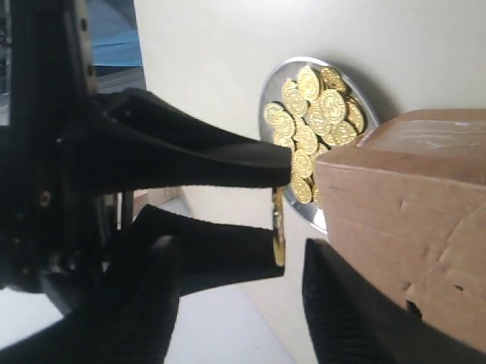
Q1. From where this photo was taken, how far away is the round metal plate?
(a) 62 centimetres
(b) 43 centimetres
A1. (b)

